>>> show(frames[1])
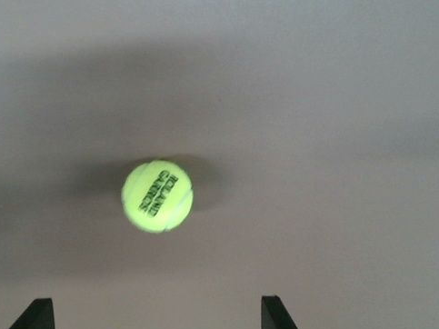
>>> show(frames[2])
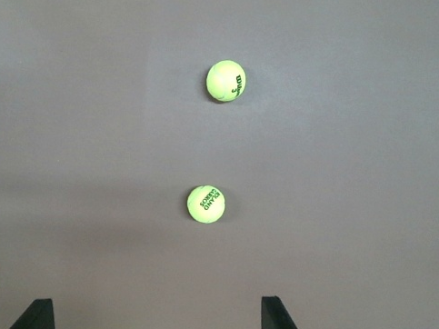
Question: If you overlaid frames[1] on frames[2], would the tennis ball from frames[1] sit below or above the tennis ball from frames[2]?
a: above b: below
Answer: b

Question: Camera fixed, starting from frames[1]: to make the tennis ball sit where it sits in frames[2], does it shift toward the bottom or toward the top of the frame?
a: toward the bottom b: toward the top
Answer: b

